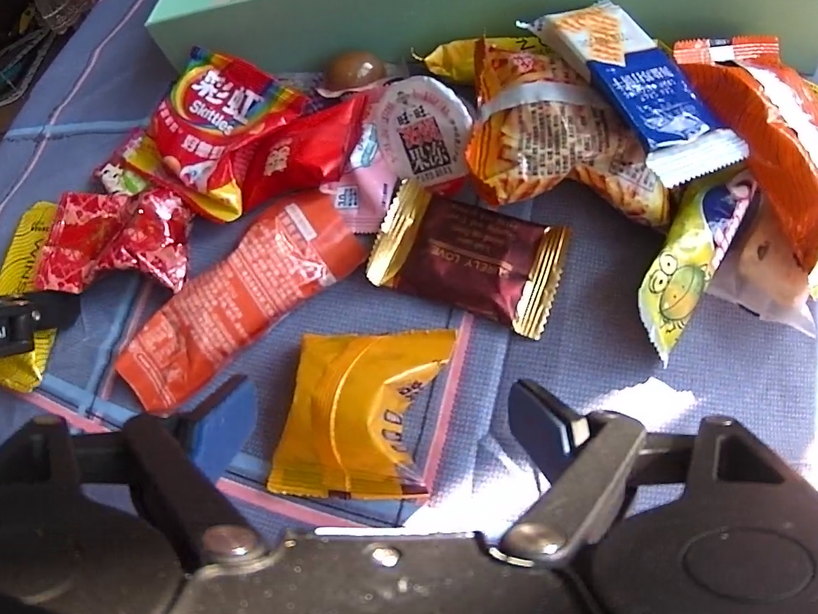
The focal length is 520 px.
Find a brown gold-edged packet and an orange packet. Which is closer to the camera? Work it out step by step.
Brown gold-edged packet: at (491, 264), depth ~ 19.7 cm
Orange packet: at (296, 249), depth ~ 21.9 cm
Compare the depths: 19.7 < 21.9
Closer to the camera: brown gold-edged packet
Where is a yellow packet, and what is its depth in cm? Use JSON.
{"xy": [19, 372], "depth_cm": 22.1}
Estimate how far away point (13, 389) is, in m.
0.229
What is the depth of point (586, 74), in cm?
18.1
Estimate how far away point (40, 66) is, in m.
0.731
